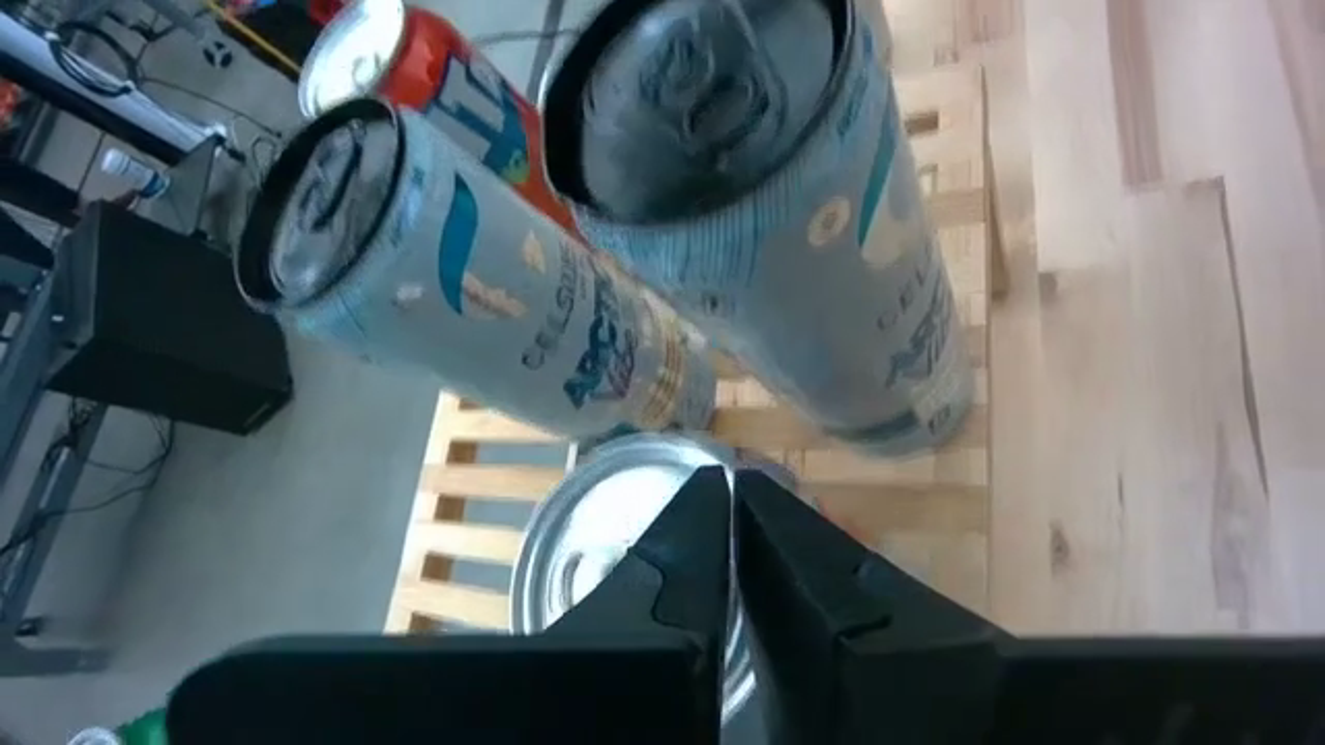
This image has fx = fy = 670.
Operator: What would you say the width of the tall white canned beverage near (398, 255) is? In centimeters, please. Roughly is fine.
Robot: 5 cm
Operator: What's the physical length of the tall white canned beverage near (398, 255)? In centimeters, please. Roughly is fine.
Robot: 15 cm
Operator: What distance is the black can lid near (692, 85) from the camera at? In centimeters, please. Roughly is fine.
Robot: 10 cm
